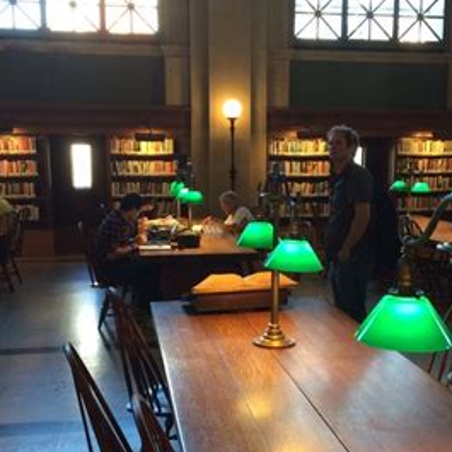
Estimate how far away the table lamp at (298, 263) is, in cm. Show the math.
Endpoints: (297, 237), (282, 349)
True size ~ 38.7 cm
Size in pixels = sqrt((297 - 282)**2 + (349 - 237)**2) = 113 px
Focal length ~ 690 px
Distance = focal length * true size / size in pixels = 690 * 38.7 / 113 = 236.3 cm
